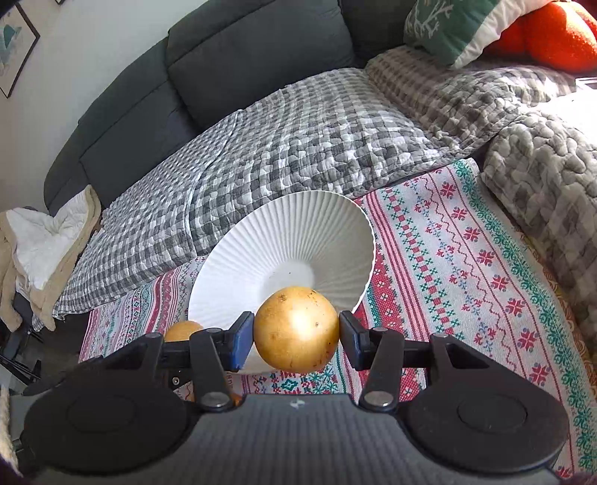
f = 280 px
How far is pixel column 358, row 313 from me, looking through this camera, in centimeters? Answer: About 23.1 centimeters.
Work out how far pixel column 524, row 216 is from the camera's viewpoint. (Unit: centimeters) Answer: Around 18.8 centimeters.
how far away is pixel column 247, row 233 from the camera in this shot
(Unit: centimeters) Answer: Its depth is about 33.6 centimeters.
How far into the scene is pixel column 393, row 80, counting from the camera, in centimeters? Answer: The camera is 44.8 centimeters from pixel column 393, row 80.
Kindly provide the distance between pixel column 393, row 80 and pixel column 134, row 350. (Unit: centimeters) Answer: It comes to 58.1 centimeters.
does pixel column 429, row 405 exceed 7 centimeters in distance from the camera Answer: nope
